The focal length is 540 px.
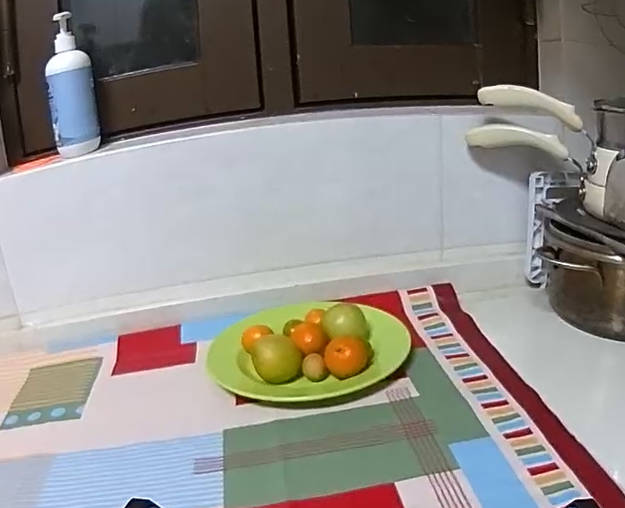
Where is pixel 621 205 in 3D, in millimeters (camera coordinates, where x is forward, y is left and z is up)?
(511, -330, 64)

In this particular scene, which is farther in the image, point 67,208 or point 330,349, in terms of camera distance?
point 67,208

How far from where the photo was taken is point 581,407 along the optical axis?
442 mm

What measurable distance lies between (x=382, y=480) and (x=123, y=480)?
22.1 centimetres

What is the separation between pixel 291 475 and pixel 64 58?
54.8 cm

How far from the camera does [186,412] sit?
506mm

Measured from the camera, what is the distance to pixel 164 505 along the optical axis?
375 millimetres

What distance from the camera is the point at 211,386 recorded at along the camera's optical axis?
550 mm

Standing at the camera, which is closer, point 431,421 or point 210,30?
point 431,421

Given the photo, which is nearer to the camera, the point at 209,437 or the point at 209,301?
the point at 209,437

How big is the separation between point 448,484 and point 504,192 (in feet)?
1.51

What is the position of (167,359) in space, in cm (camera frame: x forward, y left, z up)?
(61.5, 17.5, -12.1)

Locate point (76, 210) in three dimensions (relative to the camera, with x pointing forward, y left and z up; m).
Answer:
(0.637, 0.301, 0.064)

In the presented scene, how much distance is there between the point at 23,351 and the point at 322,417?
45.3 centimetres

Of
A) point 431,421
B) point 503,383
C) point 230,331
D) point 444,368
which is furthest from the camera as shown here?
point 230,331

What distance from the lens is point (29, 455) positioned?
1.480 ft

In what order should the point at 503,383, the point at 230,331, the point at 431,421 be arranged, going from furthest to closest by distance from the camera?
the point at 230,331
the point at 503,383
the point at 431,421

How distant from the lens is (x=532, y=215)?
679mm

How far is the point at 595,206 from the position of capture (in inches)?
22.19

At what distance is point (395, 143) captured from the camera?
2.197ft

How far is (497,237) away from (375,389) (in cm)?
33.4

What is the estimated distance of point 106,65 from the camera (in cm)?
66.4

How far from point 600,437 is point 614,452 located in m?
0.02
